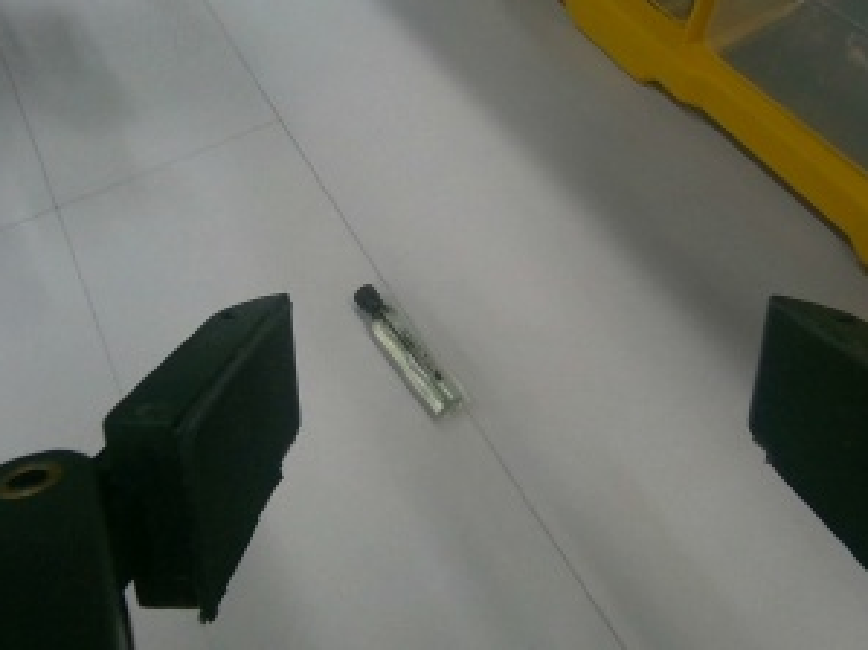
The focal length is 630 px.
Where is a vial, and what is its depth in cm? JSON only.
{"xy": [410, 352], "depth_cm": 20.4}
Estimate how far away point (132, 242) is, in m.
0.232
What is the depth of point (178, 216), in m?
0.239
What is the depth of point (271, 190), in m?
0.246
